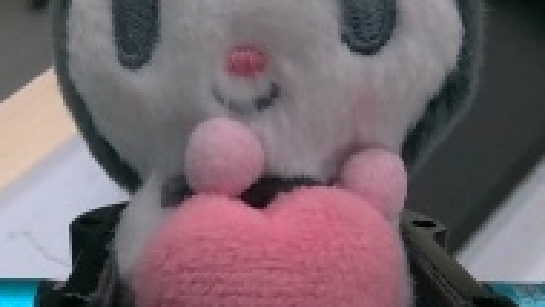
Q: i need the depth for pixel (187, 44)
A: It's roughly 7.7 centimetres from the lens.
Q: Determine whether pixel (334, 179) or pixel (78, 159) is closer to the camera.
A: Pixel (334, 179) is the nearer one.
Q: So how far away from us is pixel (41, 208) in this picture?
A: Pixel (41, 208) sits about 33.2 centimetres away.
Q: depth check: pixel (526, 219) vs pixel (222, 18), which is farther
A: Pixel (526, 219).
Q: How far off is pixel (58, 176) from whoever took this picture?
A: Somewhere near 34.3 centimetres.
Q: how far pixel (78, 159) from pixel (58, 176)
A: 1.5 centimetres or so.
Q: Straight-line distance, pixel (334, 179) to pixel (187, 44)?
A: Straight line: 2.7 centimetres.
